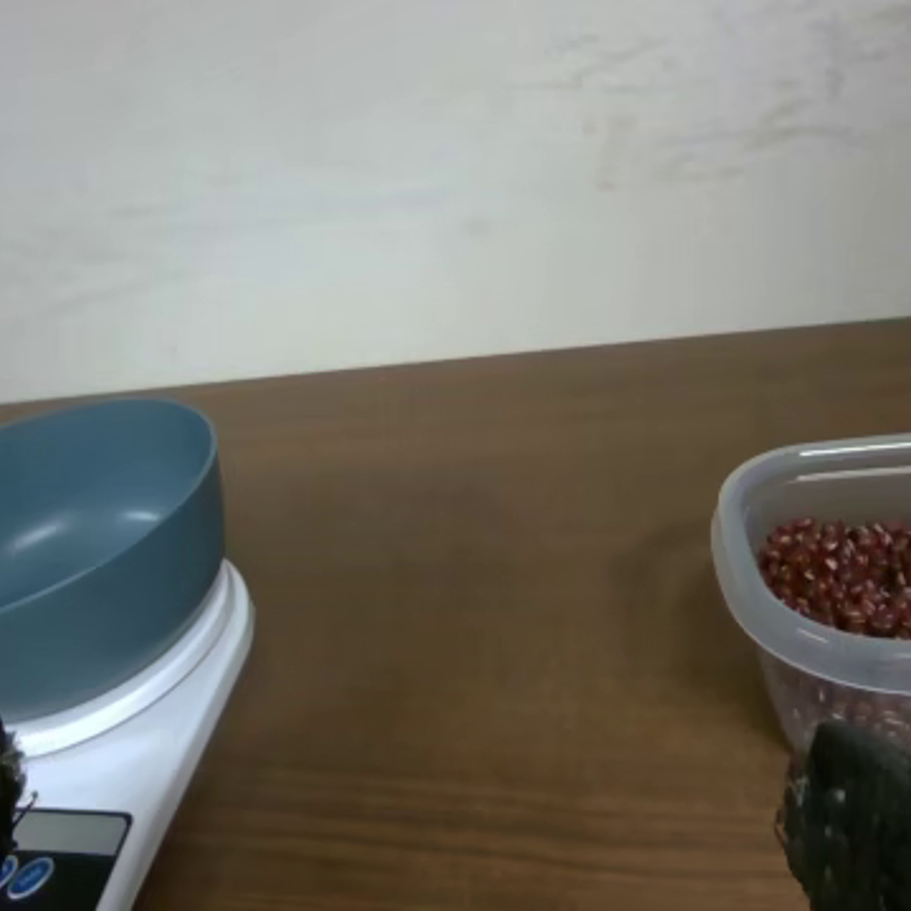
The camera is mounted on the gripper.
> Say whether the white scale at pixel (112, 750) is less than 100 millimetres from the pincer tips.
no
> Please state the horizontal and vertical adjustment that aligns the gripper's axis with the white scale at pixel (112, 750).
left by 115 millimetres, down by 160 millimetres
